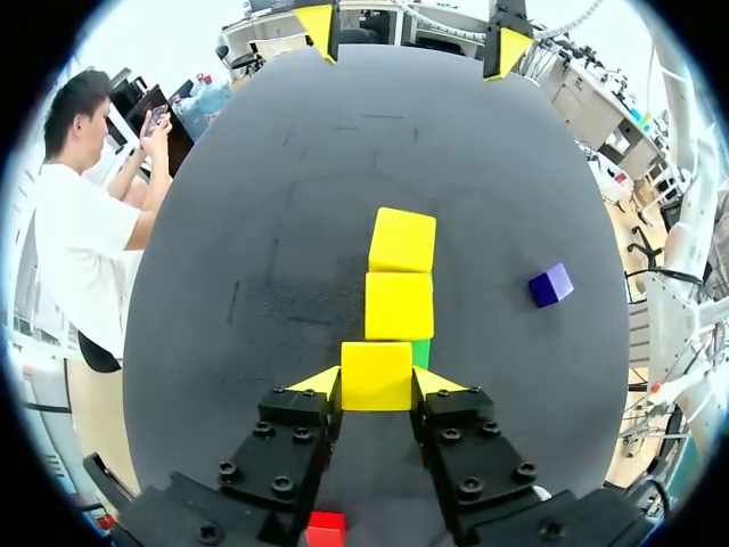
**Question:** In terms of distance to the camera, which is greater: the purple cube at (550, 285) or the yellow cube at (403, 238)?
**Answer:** purple cube

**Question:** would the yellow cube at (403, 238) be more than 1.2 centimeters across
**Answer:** yes

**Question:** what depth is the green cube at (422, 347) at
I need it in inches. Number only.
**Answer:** 4.7

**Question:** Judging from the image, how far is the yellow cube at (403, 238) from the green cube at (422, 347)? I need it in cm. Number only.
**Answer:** 5.6

